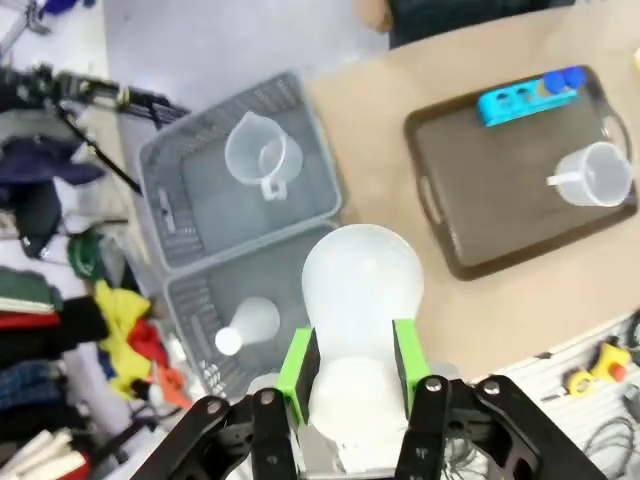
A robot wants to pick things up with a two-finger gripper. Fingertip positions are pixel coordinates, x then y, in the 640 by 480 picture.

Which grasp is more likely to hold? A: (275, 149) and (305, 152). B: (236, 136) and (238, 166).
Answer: A

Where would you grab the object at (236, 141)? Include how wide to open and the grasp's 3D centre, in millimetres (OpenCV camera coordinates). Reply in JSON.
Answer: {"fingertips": [[273, 144], [304, 135]], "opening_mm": 49, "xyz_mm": [-49, -159, 528]}

